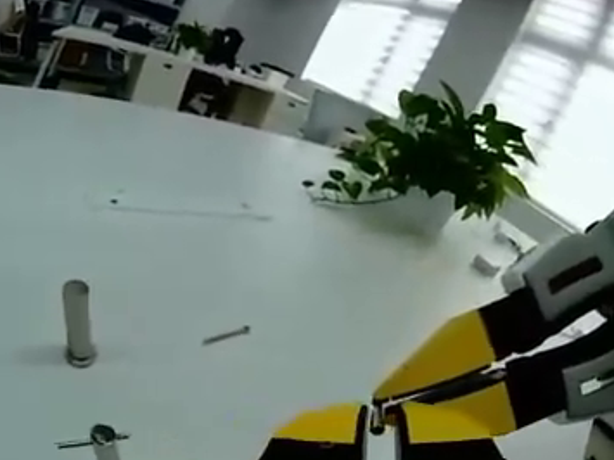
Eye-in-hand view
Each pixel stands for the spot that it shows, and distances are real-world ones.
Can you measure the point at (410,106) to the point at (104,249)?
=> 0.73 m
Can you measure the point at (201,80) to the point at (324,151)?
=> 3.00 m
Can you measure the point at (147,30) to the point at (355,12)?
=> 2.30 m
